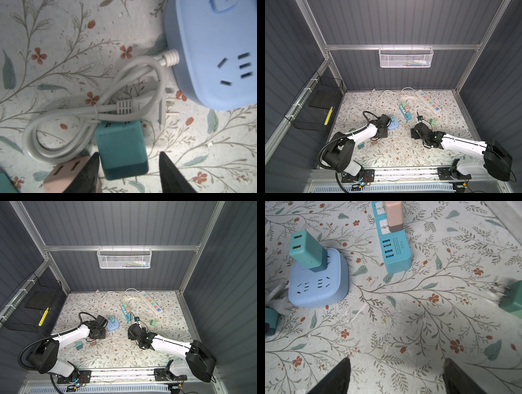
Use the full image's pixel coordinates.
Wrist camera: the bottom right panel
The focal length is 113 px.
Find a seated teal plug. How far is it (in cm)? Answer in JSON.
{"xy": [308, 249], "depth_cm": 16.6}
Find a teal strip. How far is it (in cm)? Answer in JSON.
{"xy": [398, 252], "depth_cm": 19.3}
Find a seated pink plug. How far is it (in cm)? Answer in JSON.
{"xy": [394, 214], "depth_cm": 17.9}
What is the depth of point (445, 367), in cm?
9.4
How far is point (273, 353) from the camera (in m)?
0.199
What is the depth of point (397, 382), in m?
0.164
